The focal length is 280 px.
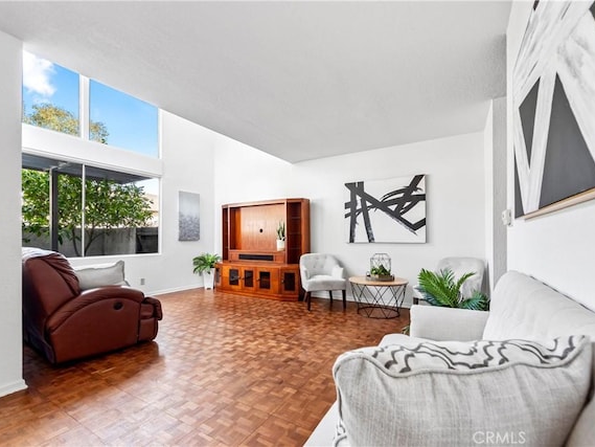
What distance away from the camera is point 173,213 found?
5.91 m

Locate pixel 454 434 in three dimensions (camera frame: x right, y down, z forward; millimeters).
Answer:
(267, 357, 470)

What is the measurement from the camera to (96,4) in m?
1.77

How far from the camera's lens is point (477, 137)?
3.83 meters

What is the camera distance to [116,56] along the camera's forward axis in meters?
2.26

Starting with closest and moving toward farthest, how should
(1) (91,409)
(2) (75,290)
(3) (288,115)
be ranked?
(1) (91,409)
(2) (75,290)
(3) (288,115)

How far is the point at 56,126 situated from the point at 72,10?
11.3ft

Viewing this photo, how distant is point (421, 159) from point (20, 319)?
4.73 m

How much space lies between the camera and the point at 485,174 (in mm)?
3463

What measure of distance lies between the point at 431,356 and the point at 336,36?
2.14m

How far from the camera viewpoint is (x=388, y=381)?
1.61 feet

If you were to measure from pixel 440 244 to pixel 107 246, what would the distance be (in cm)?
542

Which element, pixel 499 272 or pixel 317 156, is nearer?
pixel 499 272

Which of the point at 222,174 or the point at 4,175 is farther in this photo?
the point at 222,174

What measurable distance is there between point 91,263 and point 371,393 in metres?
5.48

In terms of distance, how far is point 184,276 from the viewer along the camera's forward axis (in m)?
6.00

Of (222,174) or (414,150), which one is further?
(222,174)

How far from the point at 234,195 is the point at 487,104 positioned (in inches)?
192

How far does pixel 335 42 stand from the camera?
2.05 metres

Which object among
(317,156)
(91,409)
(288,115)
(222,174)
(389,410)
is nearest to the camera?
(389,410)

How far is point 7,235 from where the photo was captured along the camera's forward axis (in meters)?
2.10

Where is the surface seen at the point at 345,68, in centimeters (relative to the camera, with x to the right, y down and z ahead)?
(41, -131, 238)

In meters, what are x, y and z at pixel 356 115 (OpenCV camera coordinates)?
(0.70, -1.27, 3.32)
